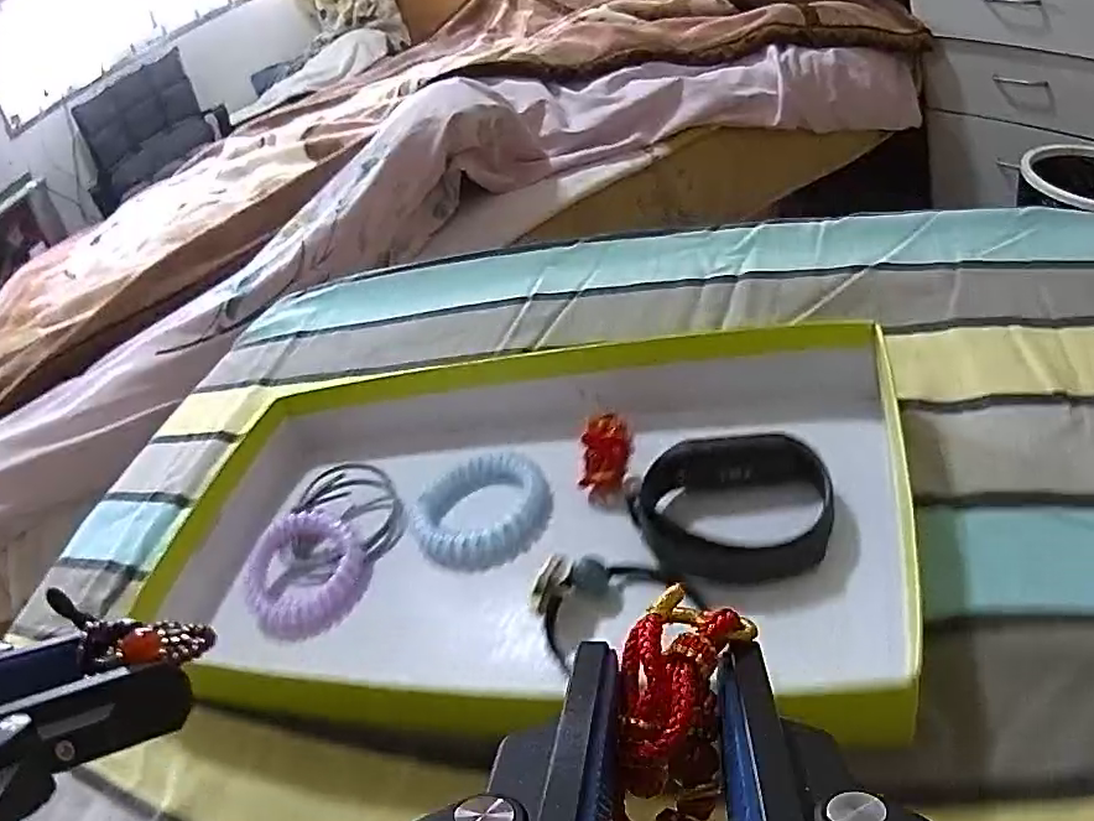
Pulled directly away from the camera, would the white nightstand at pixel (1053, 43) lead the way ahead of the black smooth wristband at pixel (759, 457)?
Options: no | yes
yes
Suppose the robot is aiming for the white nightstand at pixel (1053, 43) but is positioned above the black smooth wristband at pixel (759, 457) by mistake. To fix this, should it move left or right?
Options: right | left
right
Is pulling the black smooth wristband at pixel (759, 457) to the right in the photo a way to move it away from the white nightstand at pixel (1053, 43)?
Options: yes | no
no
